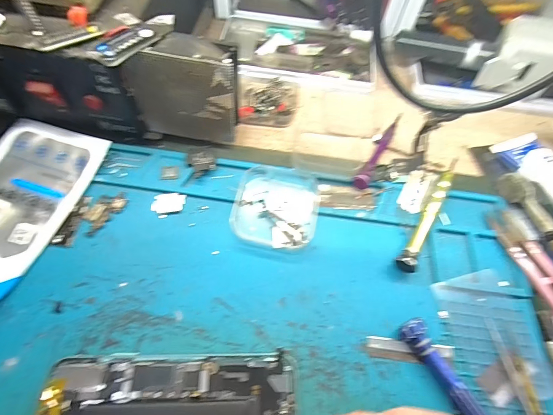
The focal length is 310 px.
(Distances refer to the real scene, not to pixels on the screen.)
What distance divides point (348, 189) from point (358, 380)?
0.146 metres

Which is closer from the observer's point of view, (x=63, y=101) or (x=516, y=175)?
(x=63, y=101)

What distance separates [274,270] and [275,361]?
6.1cm

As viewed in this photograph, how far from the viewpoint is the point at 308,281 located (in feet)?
0.744

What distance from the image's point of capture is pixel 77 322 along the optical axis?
204mm

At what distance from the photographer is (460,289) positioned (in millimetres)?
229

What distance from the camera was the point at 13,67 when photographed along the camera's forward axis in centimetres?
22.1

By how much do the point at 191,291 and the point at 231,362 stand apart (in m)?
0.056

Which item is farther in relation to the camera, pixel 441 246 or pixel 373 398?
pixel 441 246

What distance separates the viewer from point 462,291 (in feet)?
0.751

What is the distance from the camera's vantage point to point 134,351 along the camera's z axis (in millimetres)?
198

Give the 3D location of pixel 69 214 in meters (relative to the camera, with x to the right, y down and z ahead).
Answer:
(-0.161, 0.005, 0.238)

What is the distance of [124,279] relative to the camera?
22.0cm

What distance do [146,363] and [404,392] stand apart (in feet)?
0.538

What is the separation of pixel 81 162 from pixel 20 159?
0.164 feet

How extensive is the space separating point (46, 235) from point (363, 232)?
0.242 m

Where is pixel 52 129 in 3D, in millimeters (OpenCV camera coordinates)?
(-195, -68, 266)

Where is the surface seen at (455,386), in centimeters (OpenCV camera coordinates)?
(11.0, 11.1, 18.9)

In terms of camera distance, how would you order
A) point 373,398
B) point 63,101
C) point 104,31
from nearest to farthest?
point 373,398, point 104,31, point 63,101

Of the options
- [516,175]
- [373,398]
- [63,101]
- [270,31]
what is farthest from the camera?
[270,31]

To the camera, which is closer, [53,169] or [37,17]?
[37,17]

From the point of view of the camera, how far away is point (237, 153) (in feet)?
0.924

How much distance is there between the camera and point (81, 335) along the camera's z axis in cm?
20.0
